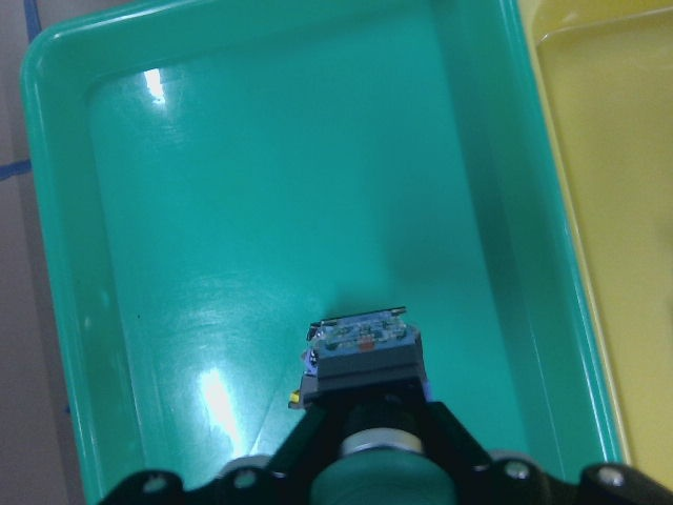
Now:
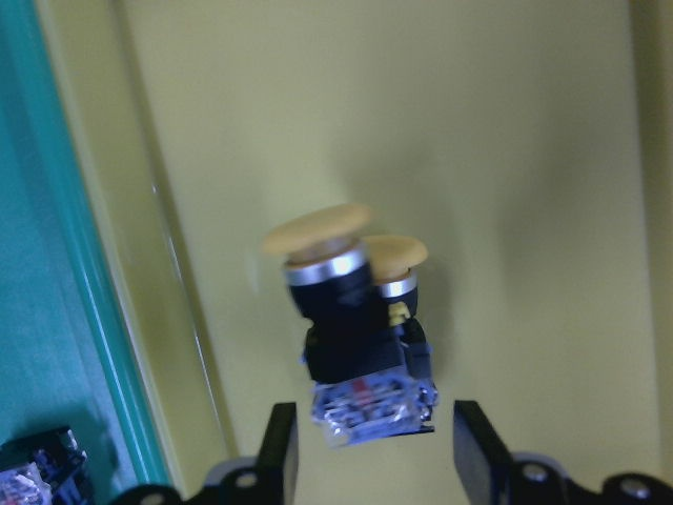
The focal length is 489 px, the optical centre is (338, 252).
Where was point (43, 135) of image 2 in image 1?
[532, 141]
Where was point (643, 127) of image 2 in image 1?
out of view
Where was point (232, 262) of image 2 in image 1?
[624, 258]
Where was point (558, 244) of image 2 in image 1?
out of view
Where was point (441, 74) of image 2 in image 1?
out of view
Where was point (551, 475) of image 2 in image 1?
on the gripper
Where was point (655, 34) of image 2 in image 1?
out of view
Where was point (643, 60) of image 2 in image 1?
out of view
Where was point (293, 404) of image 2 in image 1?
on the gripper
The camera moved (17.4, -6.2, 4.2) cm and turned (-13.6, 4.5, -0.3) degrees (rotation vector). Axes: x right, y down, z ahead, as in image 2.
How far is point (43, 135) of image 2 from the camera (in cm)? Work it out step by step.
In image 1: (532, 141)
Lens distortion: small
Corrected for the turn = (532, 141) rotated by (13.6, -4.5, 0.3) degrees = (504, 16)
Disparity in x = 504 - 43 = 461 px
Pixels from centre = 504 - 338 = 166 px
Depth = (focal length × move right - pixels from centre × move ahead) / disparity = (489 × 17.4 - 166 × 4.2) / 461 = (8508.6 - 697.2) / 461 = 7811.4 / 461 = 16.9 cm
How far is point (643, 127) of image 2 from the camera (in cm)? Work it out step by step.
In image 1: out of view, so can't triangulate
Depth ≈ 20.8 cm
